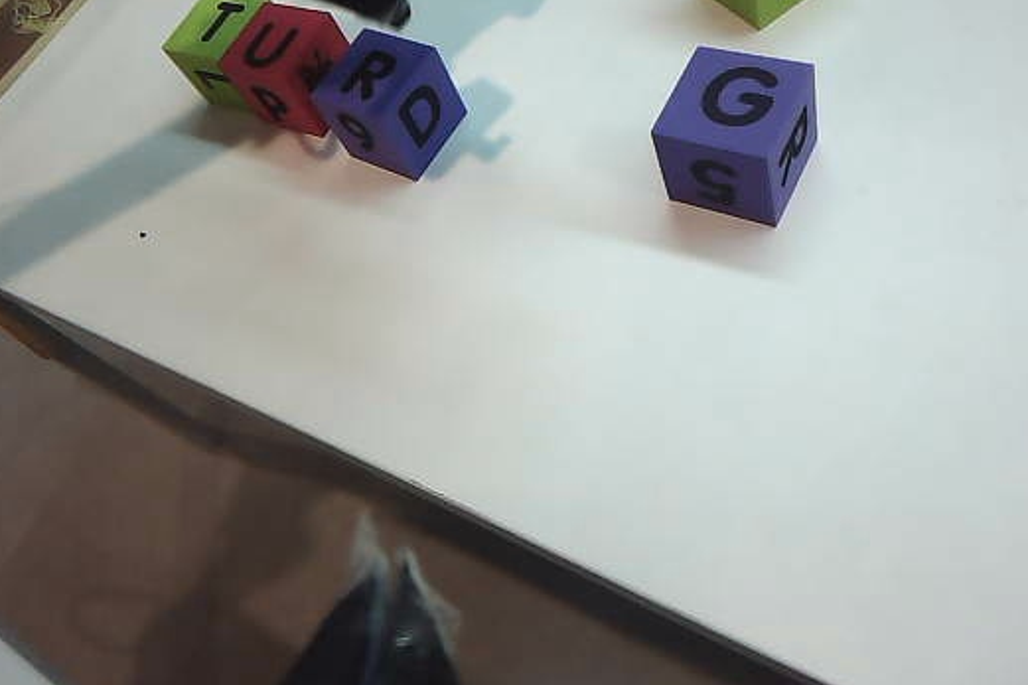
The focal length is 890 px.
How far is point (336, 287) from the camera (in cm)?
45.4
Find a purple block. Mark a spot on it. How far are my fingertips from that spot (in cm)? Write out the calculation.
Where the fingertips would meet: pixel (387, 577), depth ~ 9.6 cm
Purple block: pixel (733, 131), depth ~ 36.5 cm
Forward = object depth - fingertip depth = 36.5 - 9.6 = 26.9 cm
Right of the fingertips ~ 11.5 cm
Down from the fingertips ~ -7.6 cm
Distance = sqrt(forward**2 + right**2 + down**2) = sqrt(26.9**2 + 11.5**2 + (-7.6)**2) = 30.2 cm
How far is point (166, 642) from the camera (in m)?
1.22
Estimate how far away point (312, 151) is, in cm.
51.5
